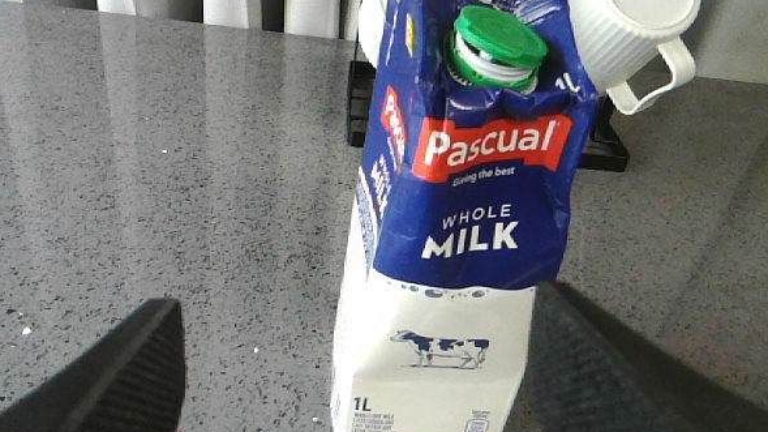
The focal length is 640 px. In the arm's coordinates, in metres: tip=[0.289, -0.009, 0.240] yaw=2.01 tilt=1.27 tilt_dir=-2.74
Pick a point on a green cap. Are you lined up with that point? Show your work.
Green cap: at (496, 33)
Going straight down, the gripper lands: below the image
Gap right in the image ≈ 0.038 m
Gap up in the image ≈ 0.111 m
Image right, in the arm's axes = (cos(yaw), sin(yaw)) = (cos(2.01), sin(2.01)) = (-0.425, 0.905)
Image up, in the arm's axes = (-sin(yaw), cos(yaw)) = (-0.905, -0.425)
Move = gap right × image right + gap up × image up = 0.038 × (-0.425, 0.905) + 0.111 × (-0.905, -0.425) = (-0.117, -0.013) m
Target = tip + move = (0.289, -0.009) + (-0.117, -0.013) = (0.172, -0.022) m
Length of the move = √((-0.117)² + (-0.013)²) = 0.118 m
Lined up (within 0.02 m)? 0.118 ≥ 0.02, so no
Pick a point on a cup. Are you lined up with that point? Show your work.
Cup: at (635, 0)
Going straight down, the gripper lands: below the image
Gap right in the image ≈ 0.180 m
Gap up in the image ≈ 0.325 m
Image right, in the arm's axes = (cos(yaw), sin(yaw)) = (cos(2.01), sin(2.01)) = (-0.425, 0.905)
Image up, in the arm's axes = (-sin(yaw), cos(yaw)) = (-0.905, -0.425)
Move = gap right × image right + gap up × image up = 0.180 × (-0.425, 0.905) + 0.325 × (-0.905, -0.425) = (-0.371, 0.025) m
Target = tip + move = (0.289, -0.009) + (-0.371, 0.025) = (-0.082, 0.016) m
Length of the move = √((-0.371)² + 0.025²) = 0.372 m
Lined up (within 0.02 m)? 0.372 ≥ 0.02, so no
